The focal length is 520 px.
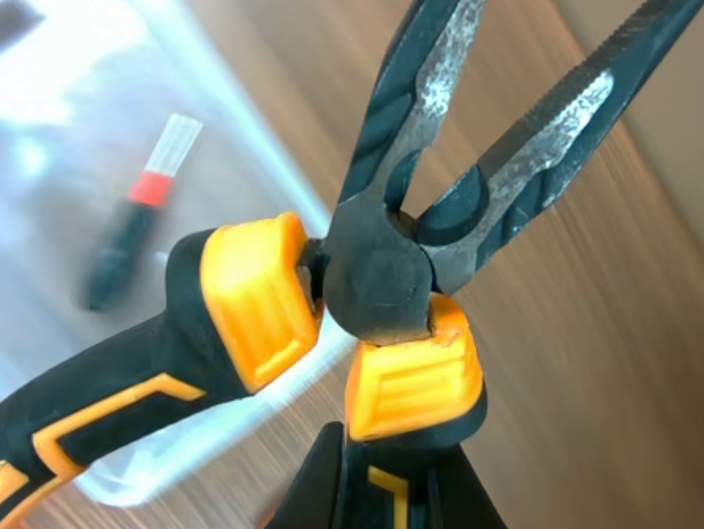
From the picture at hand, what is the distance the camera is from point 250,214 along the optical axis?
1.237 ft

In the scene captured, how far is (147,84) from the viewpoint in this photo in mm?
360

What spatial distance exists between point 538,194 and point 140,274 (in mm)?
341

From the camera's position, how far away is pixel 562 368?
0.435 metres

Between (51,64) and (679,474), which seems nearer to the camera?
(51,64)

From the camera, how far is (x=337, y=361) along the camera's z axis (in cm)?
39.5

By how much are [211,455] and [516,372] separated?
250 millimetres

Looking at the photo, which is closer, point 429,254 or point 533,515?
point 429,254

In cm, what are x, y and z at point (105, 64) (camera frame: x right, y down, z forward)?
(-16.5, -13.5, 35.4)

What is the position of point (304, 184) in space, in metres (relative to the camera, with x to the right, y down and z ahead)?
(-0.035, -0.059, 0.385)

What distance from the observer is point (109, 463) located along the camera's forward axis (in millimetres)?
364

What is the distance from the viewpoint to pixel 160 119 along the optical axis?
362 millimetres

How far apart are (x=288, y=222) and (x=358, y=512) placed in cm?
4.2

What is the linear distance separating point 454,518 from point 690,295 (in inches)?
19.93

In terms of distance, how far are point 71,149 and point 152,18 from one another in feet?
0.345

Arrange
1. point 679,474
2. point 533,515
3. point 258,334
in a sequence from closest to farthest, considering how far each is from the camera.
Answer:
point 258,334
point 533,515
point 679,474

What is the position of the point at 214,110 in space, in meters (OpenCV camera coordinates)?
(-0.097, -0.109, 0.370)

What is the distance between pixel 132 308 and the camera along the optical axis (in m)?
0.363

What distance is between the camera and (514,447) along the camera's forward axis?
42.8cm

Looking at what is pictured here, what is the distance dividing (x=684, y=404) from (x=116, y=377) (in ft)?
1.759

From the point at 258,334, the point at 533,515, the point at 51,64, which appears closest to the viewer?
the point at 258,334

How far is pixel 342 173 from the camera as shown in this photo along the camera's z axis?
390 millimetres

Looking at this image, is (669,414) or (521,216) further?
(669,414)
